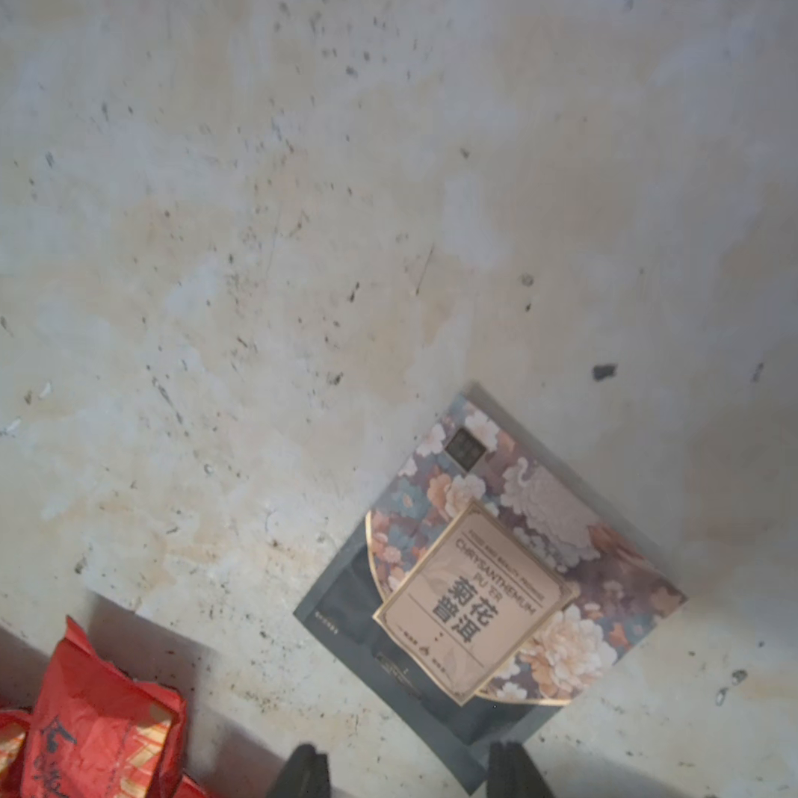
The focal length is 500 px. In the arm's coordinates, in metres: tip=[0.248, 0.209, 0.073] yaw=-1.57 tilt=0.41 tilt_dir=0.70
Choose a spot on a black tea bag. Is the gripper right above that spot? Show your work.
Black tea bag: at (487, 589)
Where the gripper would land: (466, 616)
Offset right in the image ≈ 0.006 m
Offset up in the image ≈ 0.009 m
Image right, in the arm's axes = (cos(yaw), sin(yaw)) = (cos(-1.57), sin(-1.57)) = (0.001, -1.000)
Image up, in the arm's axes = (-sin(yaw), cos(yaw)) = (1.000, 0.001)
Move = offset right * image right + offset up * image up = 0.006 * (0.001, -1.000) + 0.009 * (1.000, 0.001) = (0.009, -0.006) m
Target = tip + move = (0.248, 0.209) + (0.009, -0.006) = (0.257, 0.203) m
Distance to move = sqrt(0.009^2 + (-0.006)^2) = 0.011 m
Lined up (within 0.02 m)? 0.011 < 0.02, so yes
